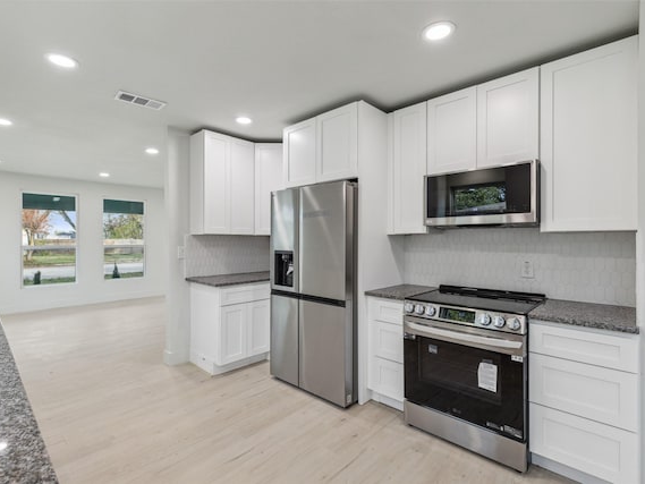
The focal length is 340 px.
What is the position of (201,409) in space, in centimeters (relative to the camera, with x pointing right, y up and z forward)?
(-98, -136, 275)

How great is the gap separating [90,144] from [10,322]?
3.47m

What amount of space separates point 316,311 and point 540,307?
1.64 metres

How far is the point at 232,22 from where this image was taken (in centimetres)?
188

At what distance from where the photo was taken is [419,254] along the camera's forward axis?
10.4 ft

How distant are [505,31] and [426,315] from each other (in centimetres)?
180

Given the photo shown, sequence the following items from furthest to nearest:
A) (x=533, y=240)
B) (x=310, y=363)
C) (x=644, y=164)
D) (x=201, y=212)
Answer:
(x=201, y=212) > (x=310, y=363) > (x=533, y=240) > (x=644, y=164)

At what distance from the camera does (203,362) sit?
3603 mm

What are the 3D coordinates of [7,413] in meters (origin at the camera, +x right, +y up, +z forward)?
(-0.80, -0.43, 0.86)

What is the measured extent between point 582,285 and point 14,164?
25.0 ft

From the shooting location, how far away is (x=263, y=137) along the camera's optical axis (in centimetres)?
400

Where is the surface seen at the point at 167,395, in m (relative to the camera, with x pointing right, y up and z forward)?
(-1.38, -1.35, 3.01)

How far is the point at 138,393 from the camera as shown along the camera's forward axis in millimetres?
3029

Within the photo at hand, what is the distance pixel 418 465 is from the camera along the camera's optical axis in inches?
81.3

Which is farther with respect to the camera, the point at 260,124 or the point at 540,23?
the point at 260,124

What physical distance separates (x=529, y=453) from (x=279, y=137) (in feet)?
12.0

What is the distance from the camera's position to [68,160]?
5.18 metres

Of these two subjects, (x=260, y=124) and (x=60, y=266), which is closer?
(x=260, y=124)

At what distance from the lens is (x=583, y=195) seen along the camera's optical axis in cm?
207

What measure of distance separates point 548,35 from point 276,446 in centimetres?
307

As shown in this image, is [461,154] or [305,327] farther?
[305,327]

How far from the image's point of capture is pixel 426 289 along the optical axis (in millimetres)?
2940

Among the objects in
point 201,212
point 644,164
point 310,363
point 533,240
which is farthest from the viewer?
point 201,212
